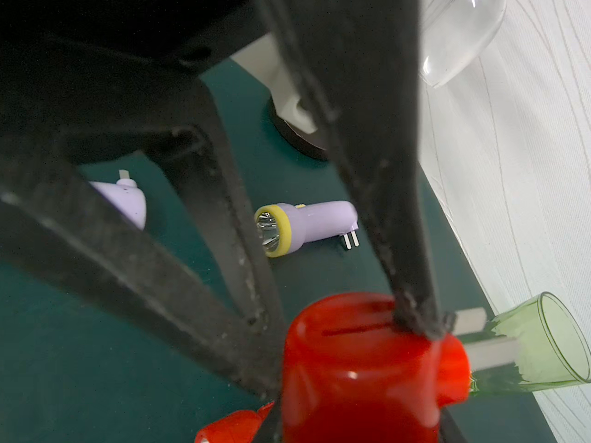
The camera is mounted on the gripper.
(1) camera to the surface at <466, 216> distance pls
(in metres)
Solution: 0.529 metres.
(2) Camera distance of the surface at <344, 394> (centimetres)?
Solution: That's 5.8 centimetres.
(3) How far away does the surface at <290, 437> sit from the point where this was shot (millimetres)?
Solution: Its depth is about 65 millimetres.
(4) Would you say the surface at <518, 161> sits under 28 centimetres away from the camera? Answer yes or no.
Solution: No
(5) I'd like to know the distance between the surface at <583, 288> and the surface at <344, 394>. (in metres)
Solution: roughly 0.527 metres
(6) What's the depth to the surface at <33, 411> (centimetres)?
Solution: It's 19.6 centimetres away.
